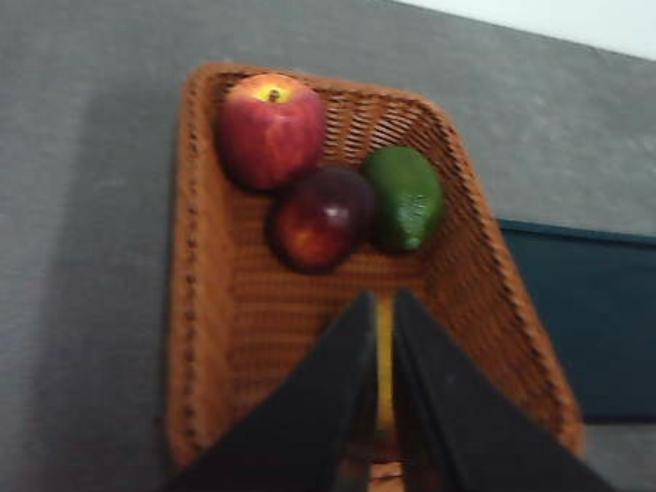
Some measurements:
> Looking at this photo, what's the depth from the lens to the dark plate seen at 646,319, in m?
0.496 m
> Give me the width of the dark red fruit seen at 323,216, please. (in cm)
6.7 cm
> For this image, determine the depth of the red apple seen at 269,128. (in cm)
40.4 cm
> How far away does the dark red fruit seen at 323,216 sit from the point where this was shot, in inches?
14.8 in
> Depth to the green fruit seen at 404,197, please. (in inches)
16.5 in
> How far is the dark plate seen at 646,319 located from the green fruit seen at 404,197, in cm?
22.0 cm
